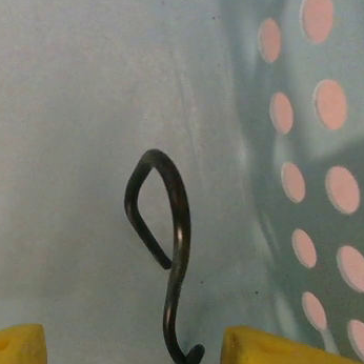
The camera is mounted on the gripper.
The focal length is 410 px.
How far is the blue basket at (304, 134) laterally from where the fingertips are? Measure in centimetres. Just about 3.3 centimetres right.
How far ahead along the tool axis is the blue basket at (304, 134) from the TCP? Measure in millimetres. 8 millimetres more.
